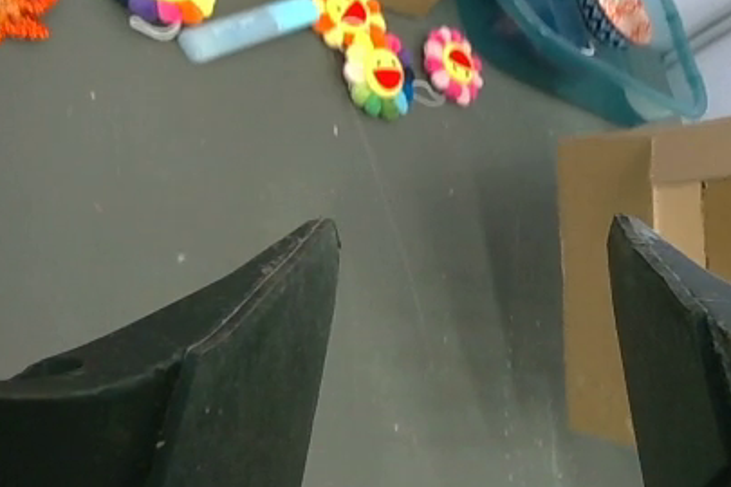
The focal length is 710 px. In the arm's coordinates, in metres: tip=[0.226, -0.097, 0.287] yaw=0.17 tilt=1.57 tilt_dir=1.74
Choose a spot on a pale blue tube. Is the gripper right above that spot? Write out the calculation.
Pale blue tube: at (226, 35)
Spot straight below the gripper: (55, 480)
Error right in the picture ≈ 0.001 m
Error up in the picture ≈ 0.274 m
Picture right, in the arm's axes = (cos(yaw), sin(yaw)) = (cos(0.17), sin(0.17)) = (0.986, 0.169)
Picture up, in the arm's axes = (-sin(yaw), cos(yaw)) = (-0.169, 0.986)
Move = error right × picture right + error up × picture up = 0.001 × (0.986, 0.169) + 0.274 × (-0.169, 0.986) = (-0.045, 0.270) m
Target = tip + move = (0.226, -0.097) + (-0.045, 0.270) = (0.181, 0.173) m
Distance to move = √((-0.045)² + 0.270²) = 0.274 m
Lined up (within 0.02 m)? 0.274 ≥ 0.02, so no
